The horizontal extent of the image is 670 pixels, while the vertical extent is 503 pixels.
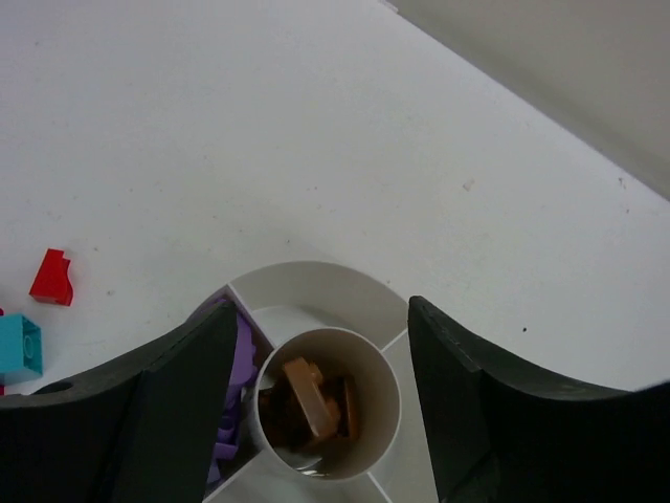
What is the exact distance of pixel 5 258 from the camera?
0.874ft

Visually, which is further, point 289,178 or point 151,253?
point 289,178

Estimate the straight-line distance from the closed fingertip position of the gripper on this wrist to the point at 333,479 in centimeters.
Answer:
6.8

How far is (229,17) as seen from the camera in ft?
1.38

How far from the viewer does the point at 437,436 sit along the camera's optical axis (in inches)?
4.27

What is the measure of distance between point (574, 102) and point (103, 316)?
0.55 metres

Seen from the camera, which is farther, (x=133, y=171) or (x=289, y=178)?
(x=289, y=178)

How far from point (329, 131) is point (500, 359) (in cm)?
33.5

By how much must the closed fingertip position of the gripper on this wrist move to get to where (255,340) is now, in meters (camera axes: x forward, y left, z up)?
(0.046, 0.033, -0.021)

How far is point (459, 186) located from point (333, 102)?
0.488ft

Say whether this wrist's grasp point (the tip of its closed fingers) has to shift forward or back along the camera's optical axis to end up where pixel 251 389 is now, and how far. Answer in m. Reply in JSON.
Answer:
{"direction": "forward", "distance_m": 0.021}

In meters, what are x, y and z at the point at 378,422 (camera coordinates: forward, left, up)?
(0.183, -0.018, -0.075)

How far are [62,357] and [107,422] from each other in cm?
23.0

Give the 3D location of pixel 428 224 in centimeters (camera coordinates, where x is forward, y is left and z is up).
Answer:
(37.4, -8.3, 2.7)

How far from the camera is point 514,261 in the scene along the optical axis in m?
0.38

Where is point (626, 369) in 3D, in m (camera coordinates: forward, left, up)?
(0.366, -0.259, -0.103)

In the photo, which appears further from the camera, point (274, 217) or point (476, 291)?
point (476, 291)

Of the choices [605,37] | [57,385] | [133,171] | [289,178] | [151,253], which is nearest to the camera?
[57,385]

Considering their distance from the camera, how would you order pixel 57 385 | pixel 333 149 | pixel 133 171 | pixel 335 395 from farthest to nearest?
pixel 333 149
pixel 133 171
pixel 335 395
pixel 57 385

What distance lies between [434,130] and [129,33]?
1.007 feet

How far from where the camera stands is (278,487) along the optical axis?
0.24 metres

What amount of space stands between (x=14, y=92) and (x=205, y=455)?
348mm

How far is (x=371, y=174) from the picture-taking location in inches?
14.99

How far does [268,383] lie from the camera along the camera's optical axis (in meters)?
0.19

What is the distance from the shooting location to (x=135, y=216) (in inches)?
11.90

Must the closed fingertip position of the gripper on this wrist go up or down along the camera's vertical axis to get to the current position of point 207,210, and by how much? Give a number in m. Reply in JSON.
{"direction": "up", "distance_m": 0.054}

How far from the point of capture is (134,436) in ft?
0.24
